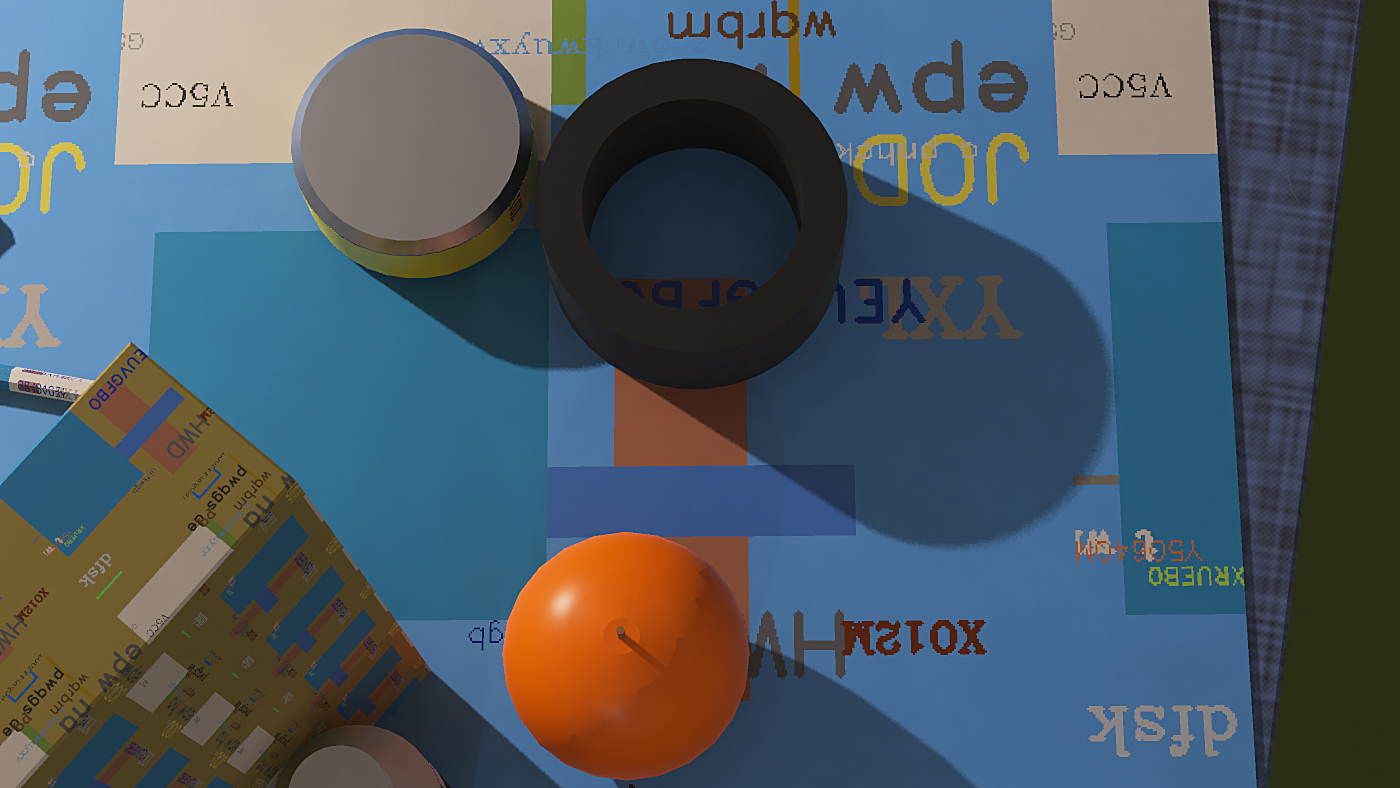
Between the can @ (415, 153) and the spot at (403, 137), what's the distance?
-> 7 millimetres
What's the z-distance of the spot at (577, 278) from the camera?
[A] 1322 millimetres
[B] 880 millimetres
-> [B] 880 millimetres
Which of the spot at (403, 137) and the spot at (11, 677) is at the front, depth-wise?
[A] the spot at (403, 137)
[B] the spot at (11, 677)
-> [B] the spot at (11, 677)
